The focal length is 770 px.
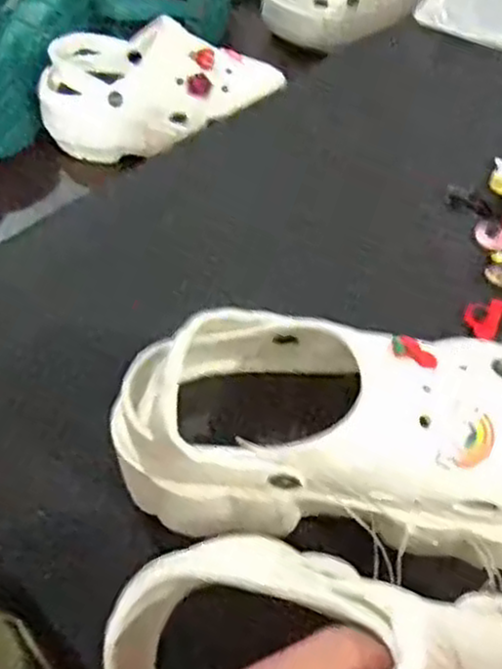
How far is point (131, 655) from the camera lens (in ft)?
1.11

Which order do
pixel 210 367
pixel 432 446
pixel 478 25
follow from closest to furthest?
1. pixel 432 446
2. pixel 210 367
3. pixel 478 25

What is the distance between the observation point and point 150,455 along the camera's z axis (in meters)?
0.40

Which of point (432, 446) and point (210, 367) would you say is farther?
point (210, 367)

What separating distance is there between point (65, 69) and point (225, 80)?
0.529 feet

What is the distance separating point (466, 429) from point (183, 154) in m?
0.40

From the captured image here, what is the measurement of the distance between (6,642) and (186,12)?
2.249 ft

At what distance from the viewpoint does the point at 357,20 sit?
35.73 inches

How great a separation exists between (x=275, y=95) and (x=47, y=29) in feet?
0.87

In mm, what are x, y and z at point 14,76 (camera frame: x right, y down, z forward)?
(-243, -265, 797)

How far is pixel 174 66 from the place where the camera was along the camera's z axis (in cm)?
75.3

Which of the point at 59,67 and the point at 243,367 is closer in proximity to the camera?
the point at 243,367

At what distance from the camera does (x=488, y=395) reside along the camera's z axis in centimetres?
38.2

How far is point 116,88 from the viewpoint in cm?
74.5

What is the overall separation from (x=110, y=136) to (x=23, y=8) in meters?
0.16

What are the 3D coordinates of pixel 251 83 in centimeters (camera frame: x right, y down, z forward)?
(0.1, -24.8, 75.3)

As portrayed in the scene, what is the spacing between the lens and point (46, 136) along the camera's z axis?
0.82m

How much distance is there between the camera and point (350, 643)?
0.27 metres

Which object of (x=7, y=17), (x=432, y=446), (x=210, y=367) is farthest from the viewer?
(x=7, y=17)

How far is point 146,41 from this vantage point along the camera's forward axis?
76.9 cm

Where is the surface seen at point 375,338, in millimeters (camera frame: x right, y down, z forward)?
(65, 2, 396)

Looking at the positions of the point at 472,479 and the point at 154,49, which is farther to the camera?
the point at 154,49

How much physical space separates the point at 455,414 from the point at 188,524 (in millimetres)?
150
